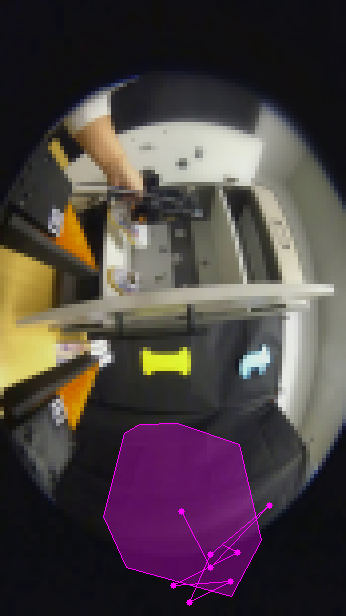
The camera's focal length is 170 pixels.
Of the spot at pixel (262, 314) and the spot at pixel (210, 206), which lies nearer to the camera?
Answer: The spot at pixel (262, 314)
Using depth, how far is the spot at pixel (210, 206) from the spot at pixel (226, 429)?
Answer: 1.193 m
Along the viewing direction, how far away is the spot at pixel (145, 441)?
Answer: 0.681 m
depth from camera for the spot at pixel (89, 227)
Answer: 0.596 m
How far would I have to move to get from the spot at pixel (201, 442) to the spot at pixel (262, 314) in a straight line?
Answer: 0.762 m
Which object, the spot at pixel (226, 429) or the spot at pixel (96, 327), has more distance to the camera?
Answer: The spot at pixel (226, 429)
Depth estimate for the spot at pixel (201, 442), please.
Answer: 0.652 m
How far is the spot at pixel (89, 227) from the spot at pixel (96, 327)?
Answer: 0.487 m
